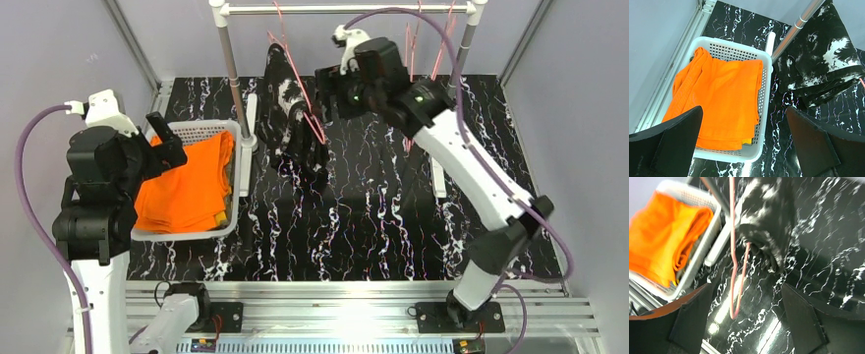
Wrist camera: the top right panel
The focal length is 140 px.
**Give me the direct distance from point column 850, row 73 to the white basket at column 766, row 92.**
220 mm

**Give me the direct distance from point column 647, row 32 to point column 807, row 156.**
486 mm

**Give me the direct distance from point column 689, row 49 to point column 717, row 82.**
134 mm

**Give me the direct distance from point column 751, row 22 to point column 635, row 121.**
596 mm

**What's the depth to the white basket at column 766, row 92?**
437 mm

